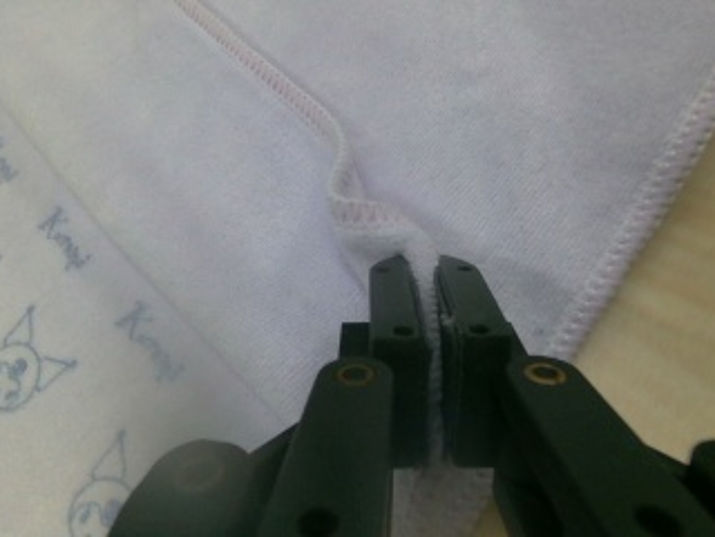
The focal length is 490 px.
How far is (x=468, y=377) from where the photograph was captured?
0.08 meters

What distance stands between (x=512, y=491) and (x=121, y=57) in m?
0.21

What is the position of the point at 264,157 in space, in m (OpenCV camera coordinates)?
(-0.030, -0.036, 0.161)

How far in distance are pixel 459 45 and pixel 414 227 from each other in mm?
68

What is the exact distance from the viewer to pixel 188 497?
0.05 meters

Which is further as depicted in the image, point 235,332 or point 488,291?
point 235,332

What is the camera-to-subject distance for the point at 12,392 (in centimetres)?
15.1

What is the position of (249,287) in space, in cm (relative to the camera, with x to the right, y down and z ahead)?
(-3.0, 0.5, 13.6)

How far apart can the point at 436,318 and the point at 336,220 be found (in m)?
0.05

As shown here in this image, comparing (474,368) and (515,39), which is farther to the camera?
(515,39)

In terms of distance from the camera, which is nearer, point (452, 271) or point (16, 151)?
point (452, 271)

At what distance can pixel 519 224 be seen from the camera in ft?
0.36

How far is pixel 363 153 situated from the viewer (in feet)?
0.48

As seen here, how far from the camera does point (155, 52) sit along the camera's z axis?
191 millimetres

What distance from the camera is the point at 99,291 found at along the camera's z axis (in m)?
0.16

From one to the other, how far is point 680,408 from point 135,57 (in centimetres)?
21.3

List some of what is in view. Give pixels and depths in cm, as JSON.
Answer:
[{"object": "white towel", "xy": [39, 168], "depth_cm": 18.5}]

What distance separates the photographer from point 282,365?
120mm
